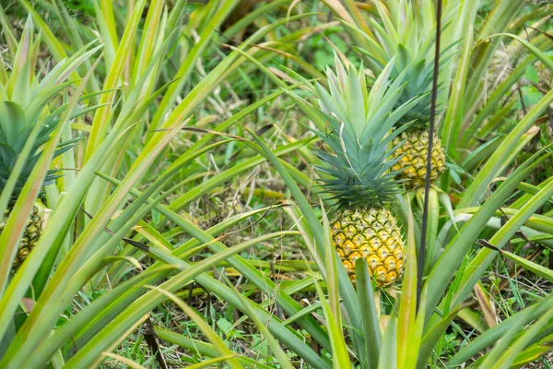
the pineapple fruit at (363, 169) size along longest axis ... 0.3 m
